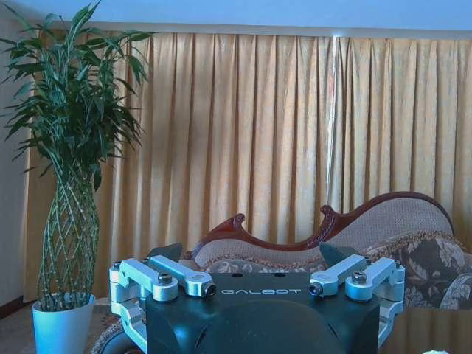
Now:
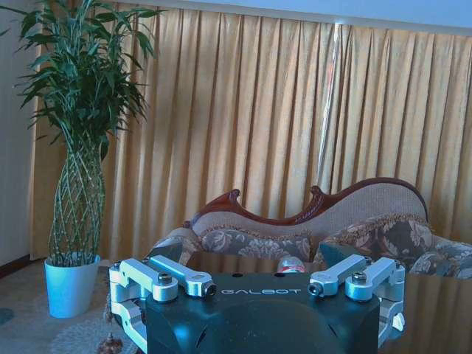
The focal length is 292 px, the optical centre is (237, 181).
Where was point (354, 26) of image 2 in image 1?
[352, 38]
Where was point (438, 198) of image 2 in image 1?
[461, 211]
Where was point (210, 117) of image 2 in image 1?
[209, 139]
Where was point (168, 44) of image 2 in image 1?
[162, 68]
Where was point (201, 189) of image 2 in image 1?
[204, 215]
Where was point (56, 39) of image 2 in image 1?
[43, 66]
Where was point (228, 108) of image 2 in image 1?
[228, 128]
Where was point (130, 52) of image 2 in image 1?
[124, 78]
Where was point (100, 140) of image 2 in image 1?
[93, 169]
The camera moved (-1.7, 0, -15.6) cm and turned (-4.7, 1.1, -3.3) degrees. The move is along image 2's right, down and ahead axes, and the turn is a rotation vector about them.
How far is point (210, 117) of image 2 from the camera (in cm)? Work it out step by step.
In image 1: (209, 139)
Lens distortion: small
Corrected for the turn = (209, 139) rotated by (4.7, -1.1, 3.3) degrees = (206, 112)
Shift in y = 112 - 117 = -5 px, too small to triangulate
Estimated depth ~ 256.6 cm
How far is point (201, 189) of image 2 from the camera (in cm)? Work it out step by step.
In image 1: (204, 215)
Lens distortion: small
Corrected for the turn = (204, 215) rotated by (4.7, -1.1, 3.3) degrees = (197, 189)
Shift in x = 197 - 201 = -4 px, too small to triangulate
Estimated depth ~ 261.6 cm
